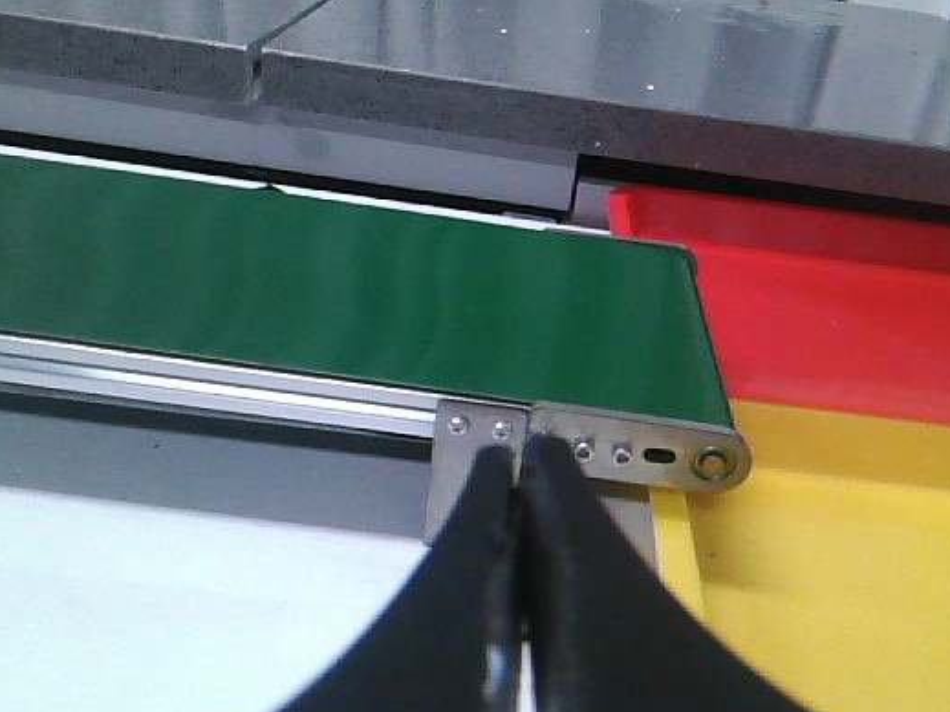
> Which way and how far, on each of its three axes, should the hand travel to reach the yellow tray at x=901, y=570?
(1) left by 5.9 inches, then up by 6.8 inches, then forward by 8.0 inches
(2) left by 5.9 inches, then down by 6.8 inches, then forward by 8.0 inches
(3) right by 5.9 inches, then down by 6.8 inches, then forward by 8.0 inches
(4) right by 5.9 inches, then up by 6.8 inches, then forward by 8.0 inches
(3)
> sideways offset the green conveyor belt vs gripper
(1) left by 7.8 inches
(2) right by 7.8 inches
(1)
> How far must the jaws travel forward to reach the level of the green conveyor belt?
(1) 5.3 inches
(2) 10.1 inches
(2)
